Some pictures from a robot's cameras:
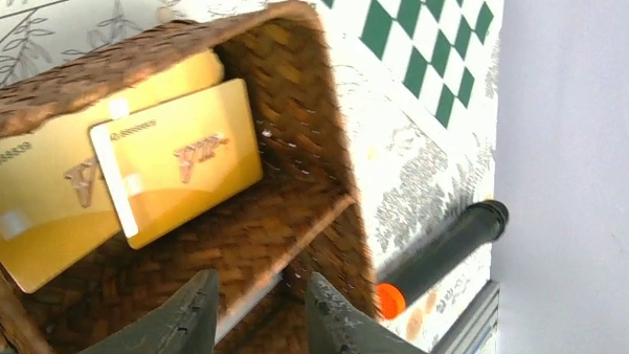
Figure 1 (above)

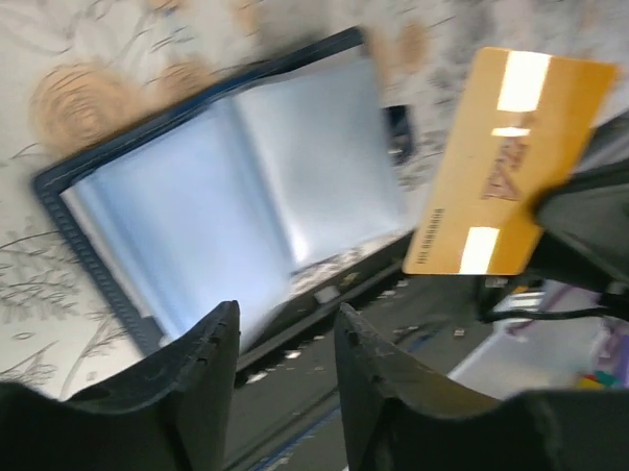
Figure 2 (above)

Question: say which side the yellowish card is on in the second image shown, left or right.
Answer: right

